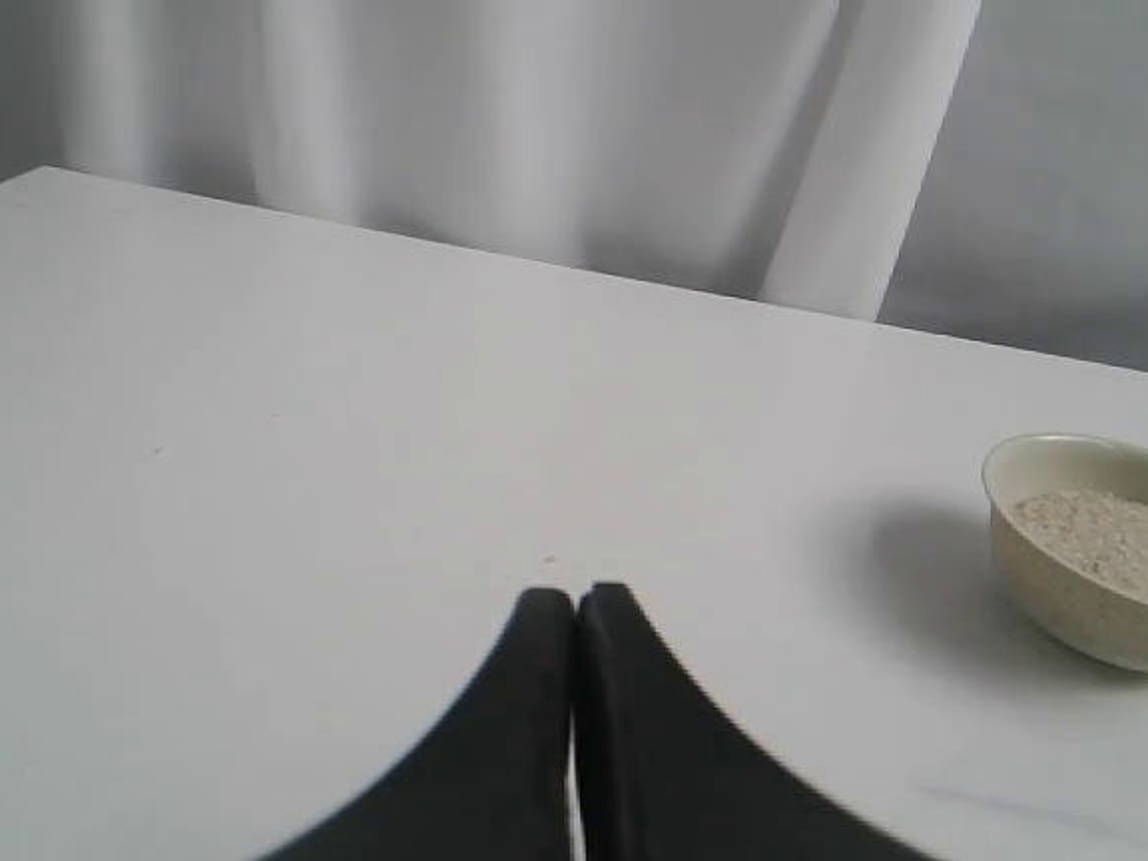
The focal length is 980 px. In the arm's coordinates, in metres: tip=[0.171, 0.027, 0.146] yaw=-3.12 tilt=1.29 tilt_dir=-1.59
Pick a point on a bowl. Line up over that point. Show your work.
Bowl: pixel (1109, 549)
Spot straight below the gripper: below the image
Gap right in the image ≈ 0.249 m
Gap up in the image ≈ 0.227 m
Image right, in the arm's axes = (cos(yaw), sin(yaw)) = (cos(-3.12), sin(-3.12)) = (-1.000, -0.022)
Image up, in the arm's axes = (-sin(yaw), cos(yaw)) = (0.022, -1.000)
Move = gap right × image right + gap up × image up = 0.249 × (-1.000, -0.022) + 0.227 × (0.022, -1.000) = (-0.244, -0.232) m
New position = tip + move = (0.171, 0.027) + (-0.244, -0.232) = (-0.073, -0.205) m
Distance to move = √((-0.244)² + (-0.232)²) = 0.337 m
Lined up before the move (within 0.02 m)? 0.337 ≥ 0.02, so no
